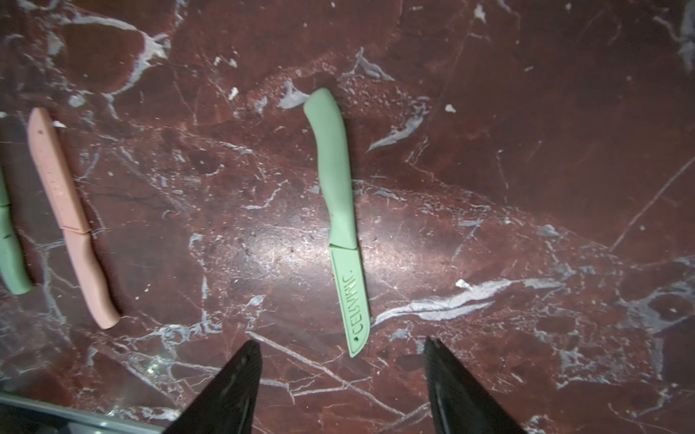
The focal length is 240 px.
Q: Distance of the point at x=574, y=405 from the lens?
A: 17.0 cm
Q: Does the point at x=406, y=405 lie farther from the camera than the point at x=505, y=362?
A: Yes
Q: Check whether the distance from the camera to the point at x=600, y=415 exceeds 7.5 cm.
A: Yes
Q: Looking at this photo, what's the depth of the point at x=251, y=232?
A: 17.4 cm
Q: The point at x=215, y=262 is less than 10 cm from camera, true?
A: No
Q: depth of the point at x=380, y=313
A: 17.5 cm
